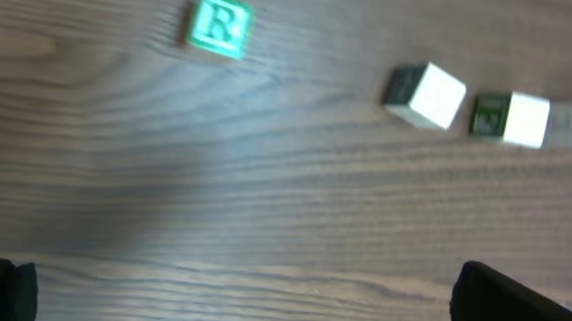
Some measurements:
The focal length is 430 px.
Which way the green-edged cube @ column 222, row 15 moves to reach the wooden cube @ column 426, row 94, left or right in the image: right.
Vertical direction in the photo, the green-edged cube @ column 222, row 15 to the wooden cube @ column 426, row 94: down.
